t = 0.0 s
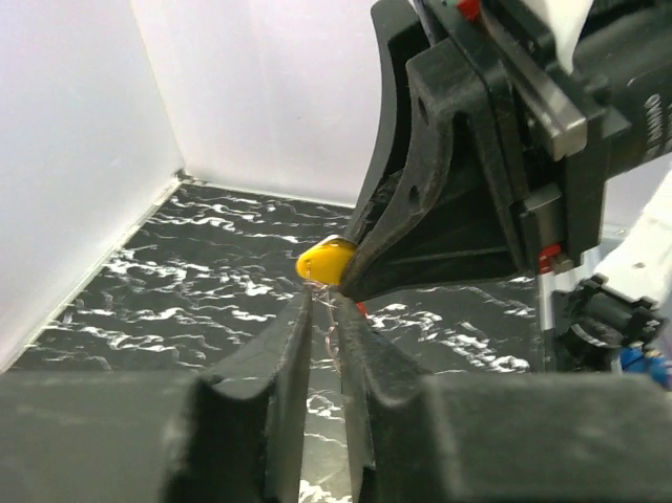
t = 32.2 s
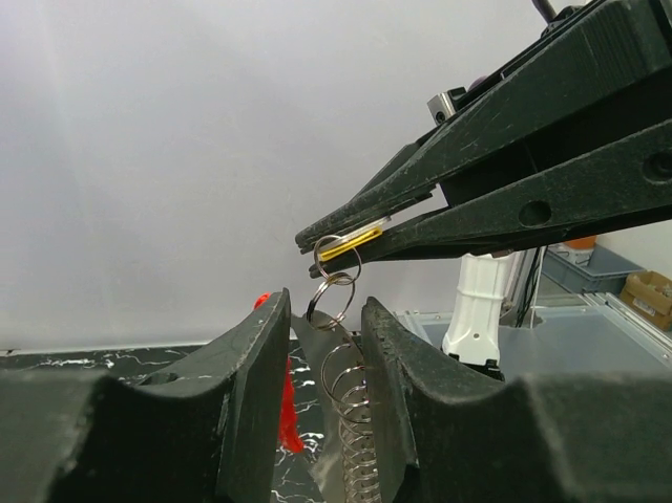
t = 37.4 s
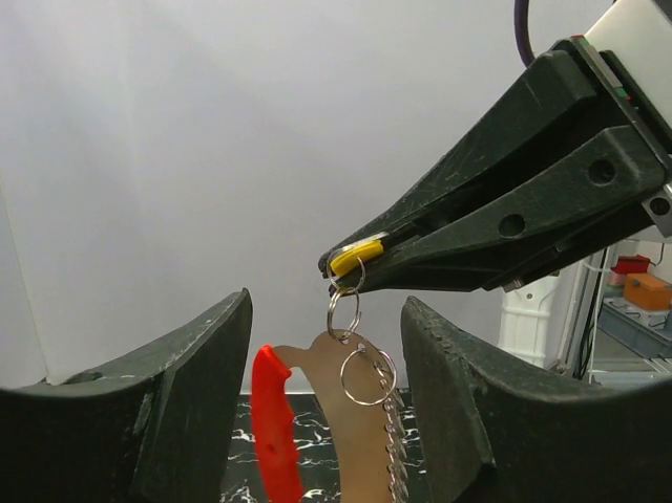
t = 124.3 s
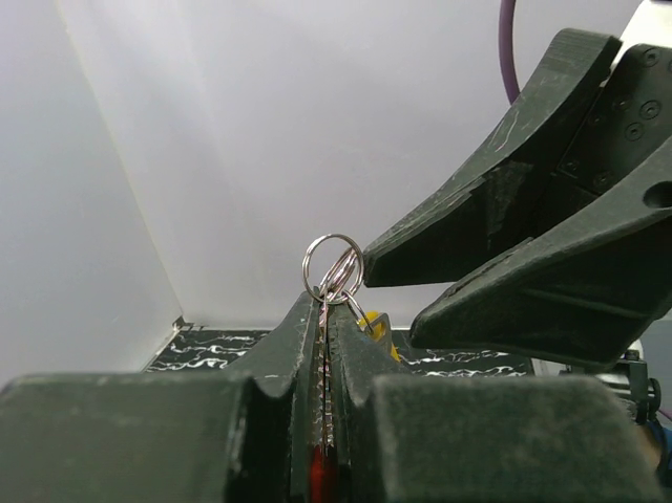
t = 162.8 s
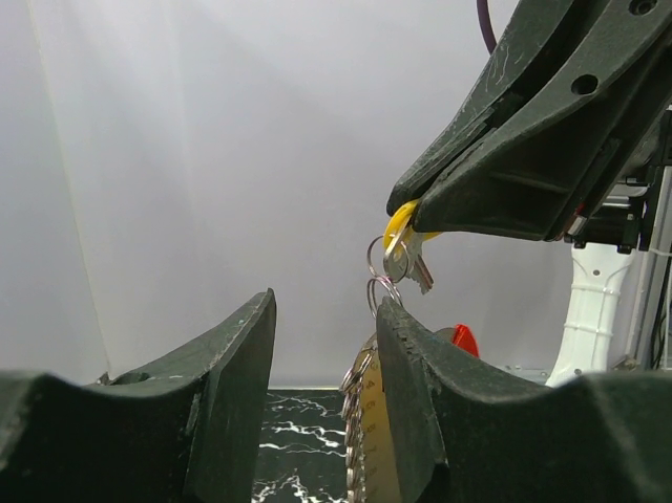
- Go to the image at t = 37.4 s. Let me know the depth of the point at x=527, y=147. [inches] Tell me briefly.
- 5.9 in, roughly.
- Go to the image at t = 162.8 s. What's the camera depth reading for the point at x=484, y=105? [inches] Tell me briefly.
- It's 6.3 in away.
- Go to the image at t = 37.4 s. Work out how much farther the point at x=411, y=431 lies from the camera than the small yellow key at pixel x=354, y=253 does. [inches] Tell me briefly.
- About 20.2 in.
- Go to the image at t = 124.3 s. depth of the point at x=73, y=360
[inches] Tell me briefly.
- Roughly 28.0 in from the viewpoint.
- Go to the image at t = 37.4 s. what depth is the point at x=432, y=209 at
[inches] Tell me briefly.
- 6.7 in, roughly.
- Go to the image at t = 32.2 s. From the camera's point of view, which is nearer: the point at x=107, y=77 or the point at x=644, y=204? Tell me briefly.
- Looks like the point at x=644, y=204.
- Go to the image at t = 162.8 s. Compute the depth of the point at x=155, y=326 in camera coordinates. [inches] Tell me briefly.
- Roughly 32.3 in from the viewpoint.
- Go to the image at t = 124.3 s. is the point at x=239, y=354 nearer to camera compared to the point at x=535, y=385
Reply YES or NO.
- NO
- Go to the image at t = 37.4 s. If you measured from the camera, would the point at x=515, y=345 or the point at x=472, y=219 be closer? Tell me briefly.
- The point at x=472, y=219, I think.
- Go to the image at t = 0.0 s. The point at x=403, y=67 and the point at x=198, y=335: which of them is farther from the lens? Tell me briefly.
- The point at x=198, y=335, I'd say.
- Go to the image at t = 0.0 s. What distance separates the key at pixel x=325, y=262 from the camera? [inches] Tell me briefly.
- 6.8 in.
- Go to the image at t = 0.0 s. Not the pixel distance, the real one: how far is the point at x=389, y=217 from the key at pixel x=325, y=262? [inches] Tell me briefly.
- Looks like 1.5 in.
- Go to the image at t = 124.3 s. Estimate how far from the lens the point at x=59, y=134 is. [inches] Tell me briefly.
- The point at x=59, y=134 sits about 27.5 in away.
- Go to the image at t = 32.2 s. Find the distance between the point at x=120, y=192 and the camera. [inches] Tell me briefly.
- Approximately 25.5 in.
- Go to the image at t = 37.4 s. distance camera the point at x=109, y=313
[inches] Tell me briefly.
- That's 30.2 in.
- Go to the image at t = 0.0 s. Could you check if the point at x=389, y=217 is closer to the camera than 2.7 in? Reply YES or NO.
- NO
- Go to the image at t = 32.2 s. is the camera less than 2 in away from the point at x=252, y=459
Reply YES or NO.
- NO
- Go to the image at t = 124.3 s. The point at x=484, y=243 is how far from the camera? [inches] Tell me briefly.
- It's about 6.5 in away.
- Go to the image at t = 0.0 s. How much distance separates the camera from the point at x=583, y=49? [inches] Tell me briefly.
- It's about 4.2 in away.
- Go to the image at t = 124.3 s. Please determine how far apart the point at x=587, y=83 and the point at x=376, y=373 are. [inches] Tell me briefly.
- Looks like 5.2 in.
